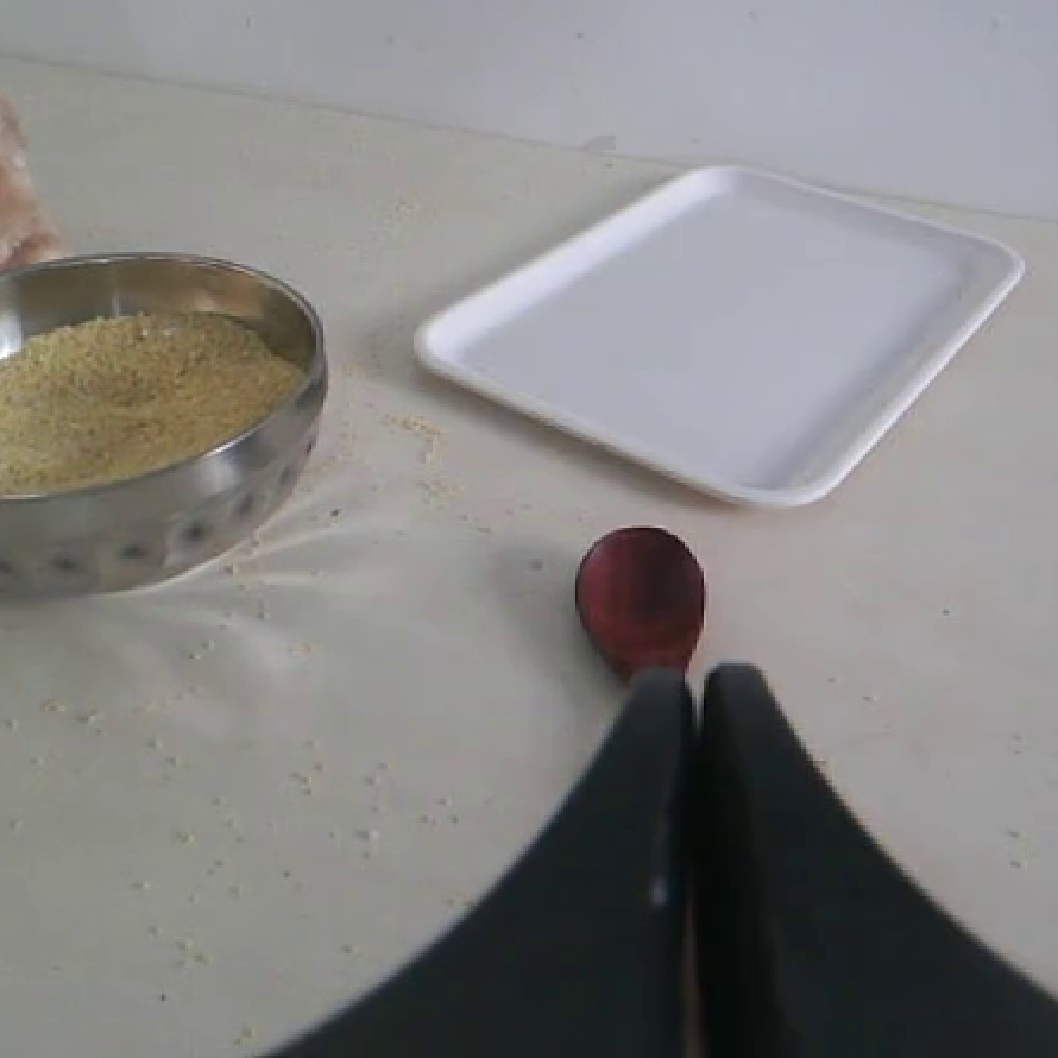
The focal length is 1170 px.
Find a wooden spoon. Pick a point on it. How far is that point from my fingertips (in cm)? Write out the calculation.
Where the fingertips would meet: at (701, 749), depth ~ 12.0 cm
Wooden spoon: at (645, 595), depth ~ 37.4 cm
Ahead = object depth - fingertip depth = 37.4 - 12.0 = 25.4 cm
Right of the fingertips ~ -1.9 cm
Down from the fingertips ~ 1.9 cm
Total distance = sqrt(ahead**2 + right**2 + down**2) = sqrt(25.4**2 + (-1.9)**2 + 1.9**2) = 25.5 cm
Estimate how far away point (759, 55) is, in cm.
64.6
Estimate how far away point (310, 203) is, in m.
0.620
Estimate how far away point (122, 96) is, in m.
0.726
